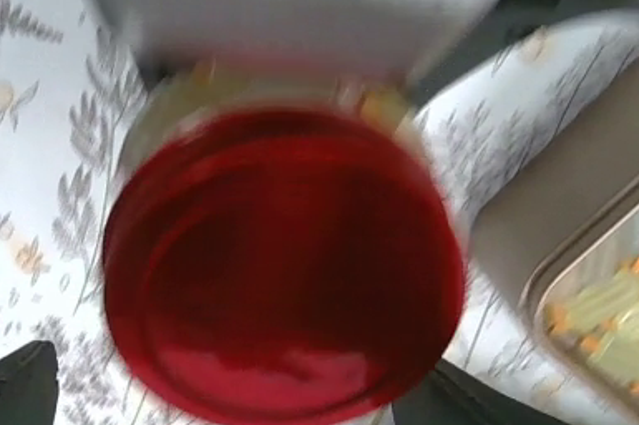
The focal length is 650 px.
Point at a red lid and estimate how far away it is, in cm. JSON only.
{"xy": [286, 268], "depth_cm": 10.8}
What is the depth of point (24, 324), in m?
0.27
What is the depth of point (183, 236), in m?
0.11
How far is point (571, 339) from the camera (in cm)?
25.4
